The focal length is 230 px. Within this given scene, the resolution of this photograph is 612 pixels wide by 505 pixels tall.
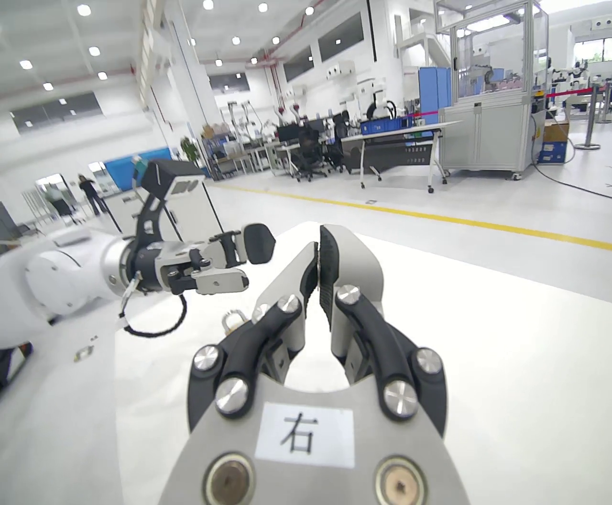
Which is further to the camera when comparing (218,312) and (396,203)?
(396,203)

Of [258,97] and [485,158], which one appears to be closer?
[485,158]

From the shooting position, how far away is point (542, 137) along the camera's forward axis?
2498 millimetres

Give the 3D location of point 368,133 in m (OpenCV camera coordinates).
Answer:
(0.828, -1.420, 3.119)

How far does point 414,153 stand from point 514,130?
1003 millimetres

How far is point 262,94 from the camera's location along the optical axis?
6.413 m

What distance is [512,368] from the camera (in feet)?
0.803

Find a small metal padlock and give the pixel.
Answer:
[234, 319]

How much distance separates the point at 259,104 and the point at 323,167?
9.582ft

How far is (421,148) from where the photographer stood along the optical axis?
2.726 m

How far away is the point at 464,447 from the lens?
0.195 m

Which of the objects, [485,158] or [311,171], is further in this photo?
[311,171]

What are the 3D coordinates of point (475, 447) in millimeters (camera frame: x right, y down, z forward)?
(157, 200, 193)

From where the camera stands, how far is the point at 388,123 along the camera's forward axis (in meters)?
2.867

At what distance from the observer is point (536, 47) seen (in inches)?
76.16

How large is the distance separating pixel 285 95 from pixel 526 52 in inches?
232.62

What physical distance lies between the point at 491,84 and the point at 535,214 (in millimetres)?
1700

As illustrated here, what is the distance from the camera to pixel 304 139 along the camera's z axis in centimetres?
488.7
